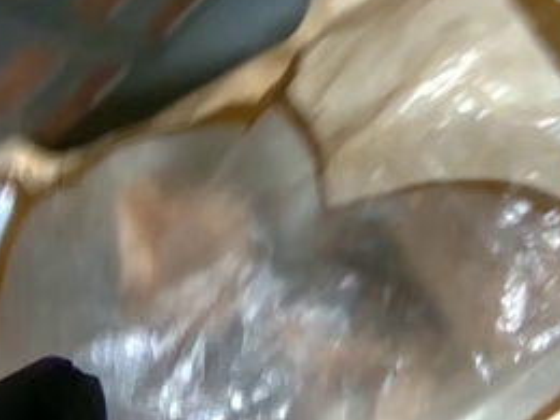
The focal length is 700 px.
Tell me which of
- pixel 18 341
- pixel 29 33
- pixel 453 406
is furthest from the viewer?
pixel 18 341

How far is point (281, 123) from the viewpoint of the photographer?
15.6cm

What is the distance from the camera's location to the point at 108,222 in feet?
0.561

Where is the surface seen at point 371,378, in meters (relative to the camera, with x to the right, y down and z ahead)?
(0.020, 0.037, 0.156)

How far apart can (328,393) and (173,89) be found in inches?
3.21

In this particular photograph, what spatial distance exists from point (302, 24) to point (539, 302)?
8.3 centimetres

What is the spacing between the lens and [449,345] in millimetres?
150

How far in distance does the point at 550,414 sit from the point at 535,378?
1.5cm

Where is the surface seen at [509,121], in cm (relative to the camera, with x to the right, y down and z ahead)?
(4.6, -1.8, 13.6)

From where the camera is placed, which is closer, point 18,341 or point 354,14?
point 354,14

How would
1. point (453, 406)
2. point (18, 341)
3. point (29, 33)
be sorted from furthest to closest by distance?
point (18, 341) > point (453, 406) > point (29, 33)

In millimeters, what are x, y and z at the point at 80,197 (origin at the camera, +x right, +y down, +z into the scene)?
(-45, -3, 174)

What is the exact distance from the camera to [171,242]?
0.165 meters

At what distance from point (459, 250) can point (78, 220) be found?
8.8cm

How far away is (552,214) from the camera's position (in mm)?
138

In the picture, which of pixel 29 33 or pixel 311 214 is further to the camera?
pixel 311 214

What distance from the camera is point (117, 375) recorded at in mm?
165

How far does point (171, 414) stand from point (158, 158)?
0.186 ft

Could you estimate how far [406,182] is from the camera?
14.7 cm

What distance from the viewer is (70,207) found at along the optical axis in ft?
0.574

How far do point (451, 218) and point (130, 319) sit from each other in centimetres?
7.4

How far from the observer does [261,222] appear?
0.158 meters

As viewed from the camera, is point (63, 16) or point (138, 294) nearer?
point (63, 16)
